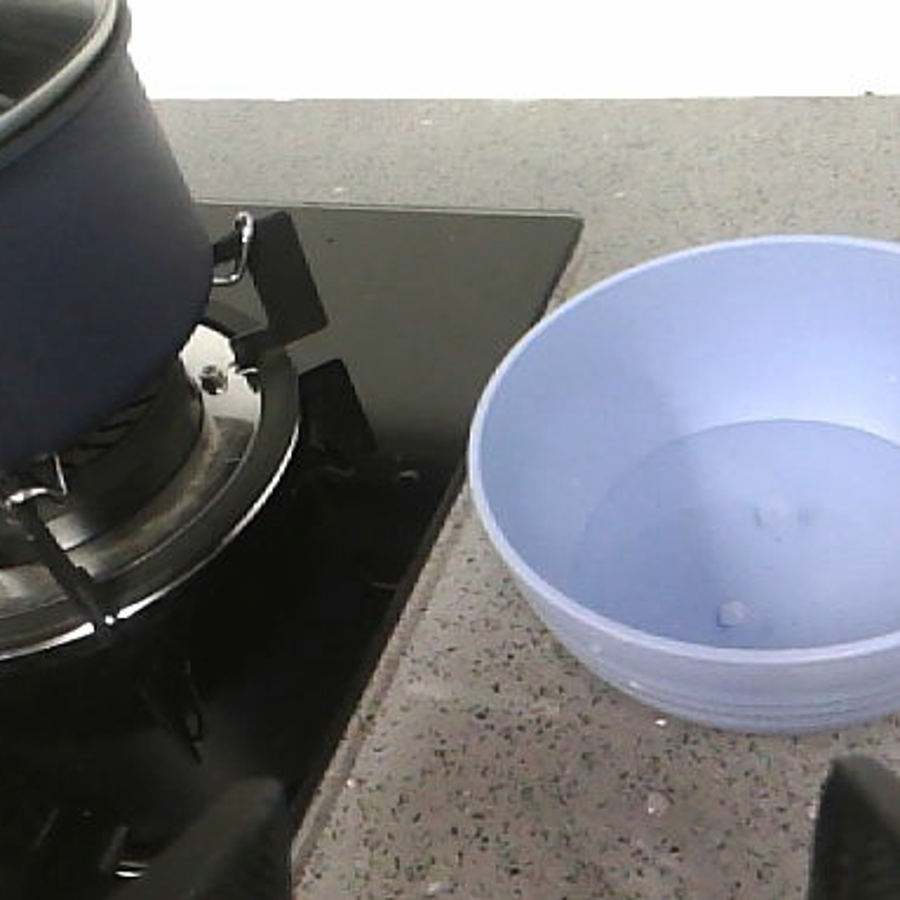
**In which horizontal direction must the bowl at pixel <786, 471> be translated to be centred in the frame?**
Left.

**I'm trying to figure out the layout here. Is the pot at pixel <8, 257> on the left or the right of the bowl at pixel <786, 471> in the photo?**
Left.

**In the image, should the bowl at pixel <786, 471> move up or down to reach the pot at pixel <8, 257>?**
Up.

